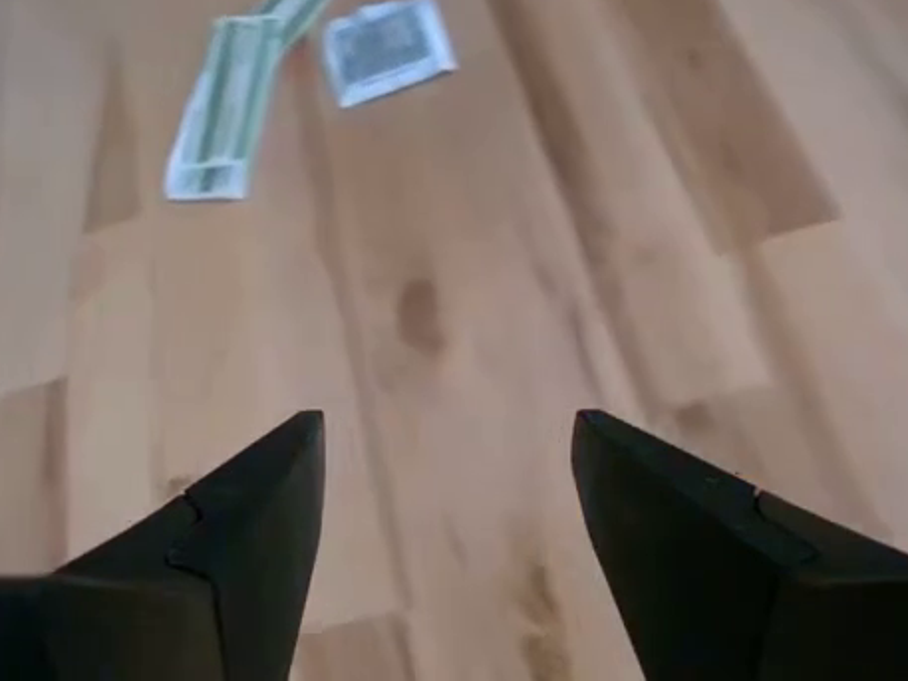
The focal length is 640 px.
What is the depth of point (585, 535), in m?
0.205
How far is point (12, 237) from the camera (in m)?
0.312
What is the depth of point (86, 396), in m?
0.269
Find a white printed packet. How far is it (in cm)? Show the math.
Pixel: (388, 46)
Opposite edges: (327, 67), (444, 28)
Apparent size = sqrt((444 - 327)^2 + (67 - 28)^2) = 123 px
Real size ≈ 5.7 cm
Depth = focal length * real size / apparent size = 640 * 5.7 / 123 = 29.7 cm
